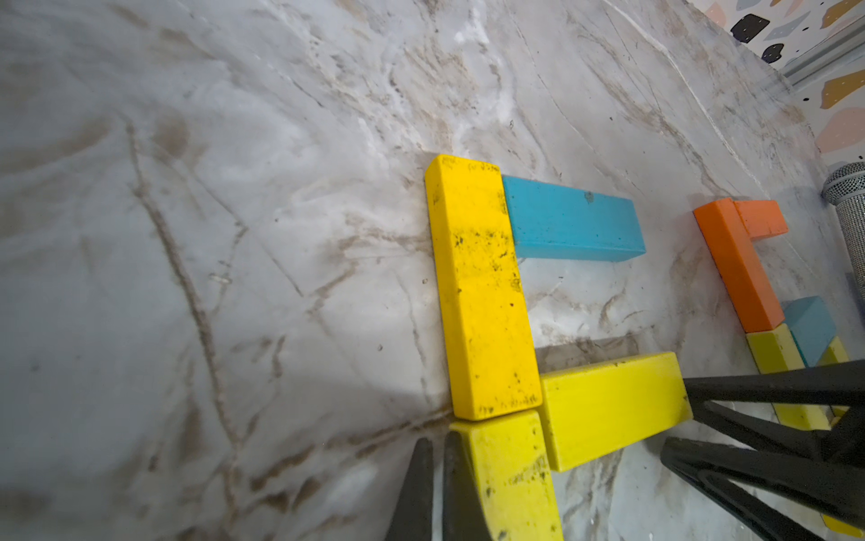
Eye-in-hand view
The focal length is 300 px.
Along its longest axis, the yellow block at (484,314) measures 9 cm.
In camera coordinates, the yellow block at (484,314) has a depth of 11 cm.
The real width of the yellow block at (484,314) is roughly 3 cm.
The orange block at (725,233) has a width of 3 cm.
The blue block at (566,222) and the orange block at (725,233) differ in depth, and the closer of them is the blue block.
